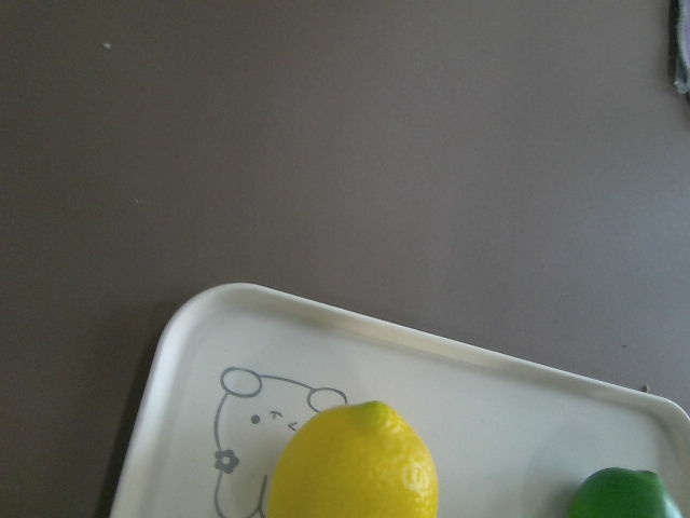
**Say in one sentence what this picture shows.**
A pale tray with a cartoon animal drawn on it sits on a dark surface, holding a yellow lemon and a green fruit-like object that is partly cut off.

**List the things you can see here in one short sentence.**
There is a yellow lemon, a green round object that looks like a lime, a pale tray with a cartoon animal drawing, a dark surface, and part of something at the top right edge.

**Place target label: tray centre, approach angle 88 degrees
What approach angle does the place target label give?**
88 degrees

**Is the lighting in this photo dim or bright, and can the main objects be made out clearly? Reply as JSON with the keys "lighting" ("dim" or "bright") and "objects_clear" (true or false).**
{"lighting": "dim", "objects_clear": true}

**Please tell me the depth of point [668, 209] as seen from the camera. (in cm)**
33.1 cm

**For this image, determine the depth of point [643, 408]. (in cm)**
29.6 cm

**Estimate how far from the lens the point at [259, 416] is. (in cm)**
22.7 cm

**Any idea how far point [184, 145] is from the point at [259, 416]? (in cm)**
13.0 cm

